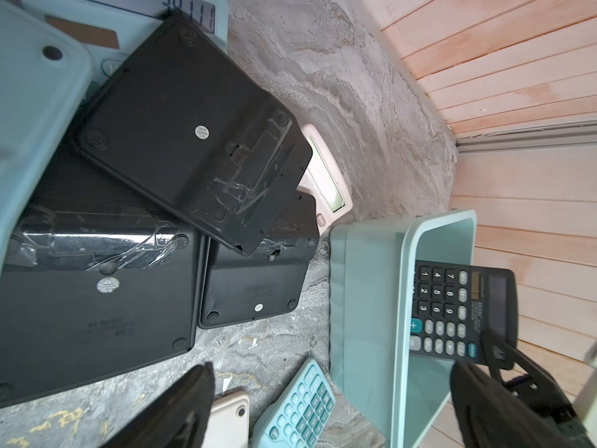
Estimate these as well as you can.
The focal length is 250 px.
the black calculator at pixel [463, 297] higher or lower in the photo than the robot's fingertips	higher
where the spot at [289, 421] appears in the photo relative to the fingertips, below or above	below
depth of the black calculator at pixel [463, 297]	33 centimetres
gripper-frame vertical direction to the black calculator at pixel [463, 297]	down
